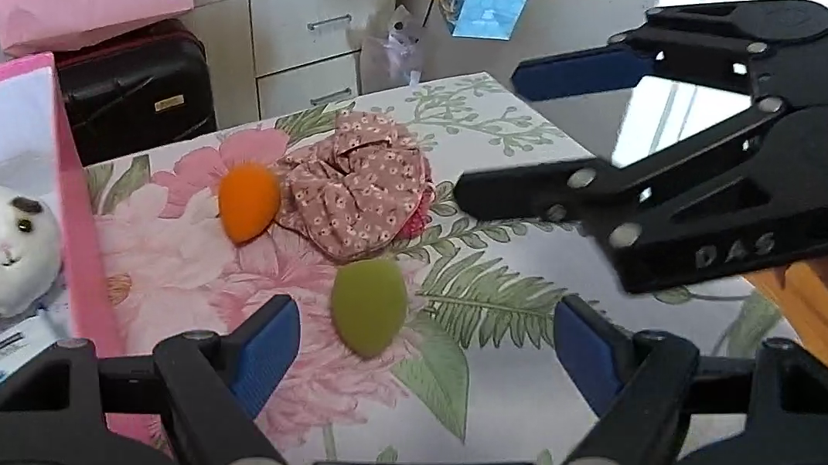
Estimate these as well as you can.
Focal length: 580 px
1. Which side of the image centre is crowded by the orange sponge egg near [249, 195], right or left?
Left.
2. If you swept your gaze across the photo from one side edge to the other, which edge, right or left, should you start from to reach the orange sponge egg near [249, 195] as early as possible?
Left.
